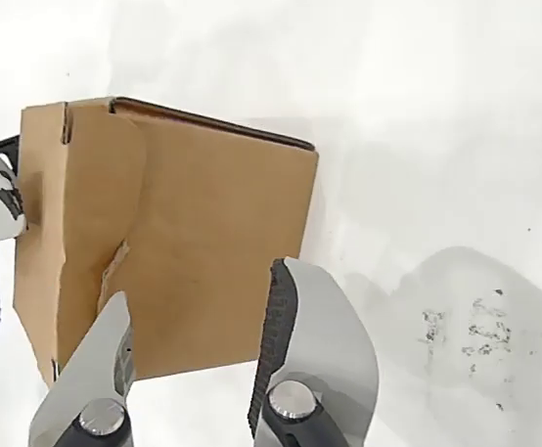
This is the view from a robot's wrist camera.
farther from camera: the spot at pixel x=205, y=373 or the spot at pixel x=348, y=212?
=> spot at pixel x=205, y=373
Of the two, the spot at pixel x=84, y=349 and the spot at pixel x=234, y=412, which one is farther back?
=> spot at pixel x=234, y=412
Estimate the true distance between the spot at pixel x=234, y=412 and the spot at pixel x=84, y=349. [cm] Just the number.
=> 12.1
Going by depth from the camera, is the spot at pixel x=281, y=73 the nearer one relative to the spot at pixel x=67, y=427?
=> no
